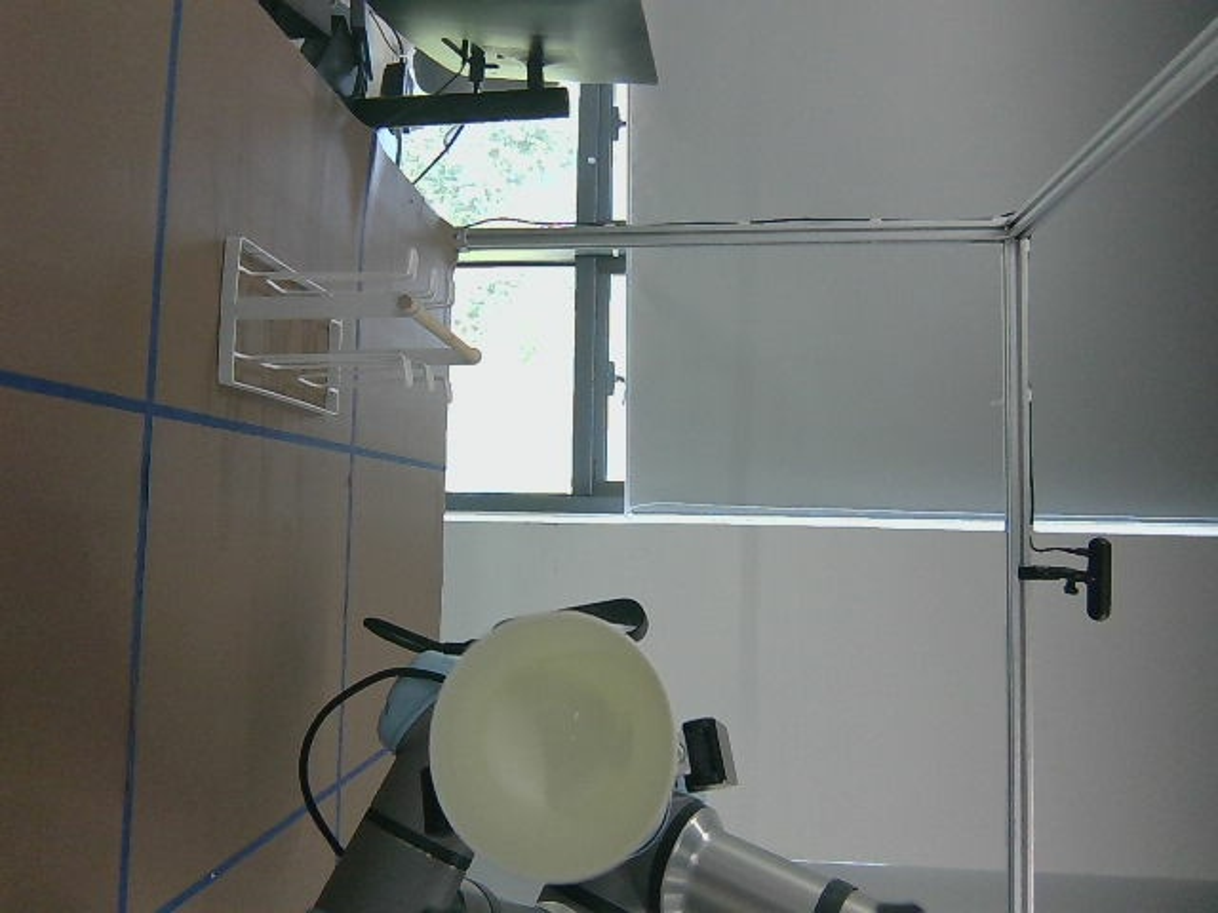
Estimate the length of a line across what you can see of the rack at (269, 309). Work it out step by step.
True size ≈ 21.5 cm
Edge pixels: (221, 321), (458, 336)
Size in the image = sqrt((458 - 221)^2 + (336 - 321)^2) = 237 px
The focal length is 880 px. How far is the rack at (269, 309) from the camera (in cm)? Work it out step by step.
Depth = focal length * true size / size in the image = 880 * 21.5 / 237 = 79.8 cm
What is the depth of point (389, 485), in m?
1.198
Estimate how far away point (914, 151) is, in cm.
263.0
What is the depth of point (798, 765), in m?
2.466
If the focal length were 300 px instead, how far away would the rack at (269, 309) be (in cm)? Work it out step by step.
Depth = focal length * true size / size in the image = 300 * 21.5 / 237 = 27.2 cm
